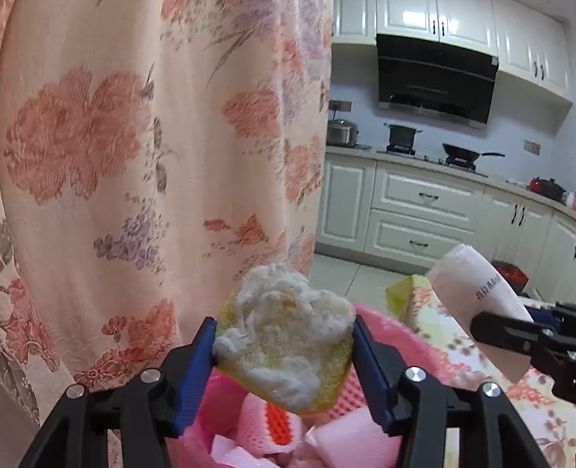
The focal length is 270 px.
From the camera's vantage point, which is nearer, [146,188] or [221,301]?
[146,188]

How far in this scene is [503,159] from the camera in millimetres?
1650

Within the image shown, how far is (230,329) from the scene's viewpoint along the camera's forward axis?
0.347 ft

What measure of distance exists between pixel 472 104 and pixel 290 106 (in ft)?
6.277

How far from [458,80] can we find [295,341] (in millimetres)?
2159

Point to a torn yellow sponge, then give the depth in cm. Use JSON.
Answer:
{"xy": [285, 340], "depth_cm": 10.2}

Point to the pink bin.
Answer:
(396, 340)

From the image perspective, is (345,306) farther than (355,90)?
No

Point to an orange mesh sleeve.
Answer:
(278, 424)

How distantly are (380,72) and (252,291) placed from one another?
6.941ft

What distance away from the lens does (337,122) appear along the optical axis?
6.168 feet

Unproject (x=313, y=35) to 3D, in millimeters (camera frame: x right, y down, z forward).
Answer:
(53, -403, 445)

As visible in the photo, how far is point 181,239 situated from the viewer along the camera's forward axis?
28.3cm

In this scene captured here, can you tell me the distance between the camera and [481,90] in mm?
1401

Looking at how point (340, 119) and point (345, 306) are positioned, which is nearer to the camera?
point (345, 306)

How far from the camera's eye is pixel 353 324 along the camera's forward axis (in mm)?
108

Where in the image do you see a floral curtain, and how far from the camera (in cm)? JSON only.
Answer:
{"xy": [130, 141], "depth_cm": 16.5}

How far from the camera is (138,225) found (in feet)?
0.607

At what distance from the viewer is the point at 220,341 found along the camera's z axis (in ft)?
0.328

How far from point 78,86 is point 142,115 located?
0.189 ft

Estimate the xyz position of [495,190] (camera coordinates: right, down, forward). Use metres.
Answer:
(1.301, -0.300, 1.343)
